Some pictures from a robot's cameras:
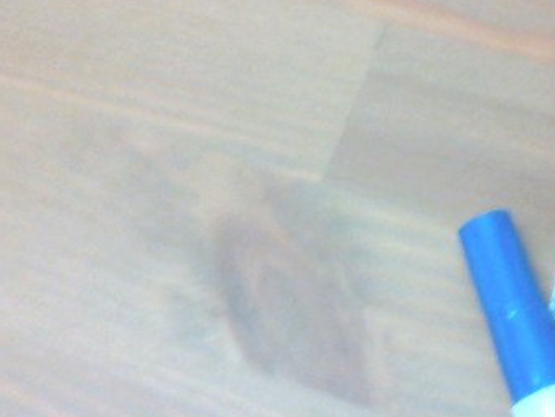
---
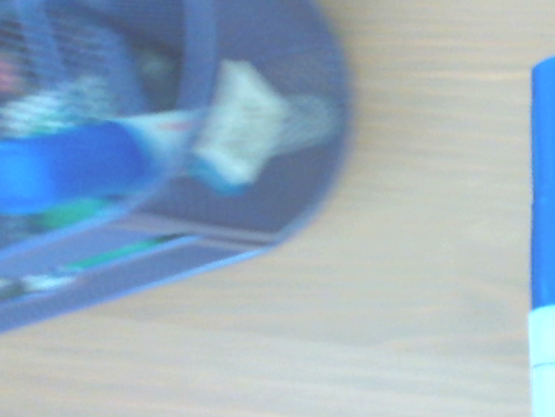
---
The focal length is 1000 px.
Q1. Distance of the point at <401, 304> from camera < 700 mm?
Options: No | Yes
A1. Yes

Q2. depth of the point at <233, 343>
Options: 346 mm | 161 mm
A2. 346 mm

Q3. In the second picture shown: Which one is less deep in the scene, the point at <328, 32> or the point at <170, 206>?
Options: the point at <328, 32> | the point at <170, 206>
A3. the point at <170, 206>

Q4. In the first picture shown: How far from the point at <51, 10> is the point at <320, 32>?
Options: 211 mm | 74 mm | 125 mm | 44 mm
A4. 74 mm

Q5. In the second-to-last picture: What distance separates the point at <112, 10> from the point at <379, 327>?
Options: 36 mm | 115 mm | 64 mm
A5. 115 mm

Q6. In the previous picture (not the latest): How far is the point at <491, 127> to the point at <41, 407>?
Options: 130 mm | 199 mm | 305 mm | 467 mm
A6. 130 mm

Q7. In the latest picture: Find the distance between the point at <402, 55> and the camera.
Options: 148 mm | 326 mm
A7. 326 mm

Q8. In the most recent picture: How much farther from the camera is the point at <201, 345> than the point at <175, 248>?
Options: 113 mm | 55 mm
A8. 55 mm

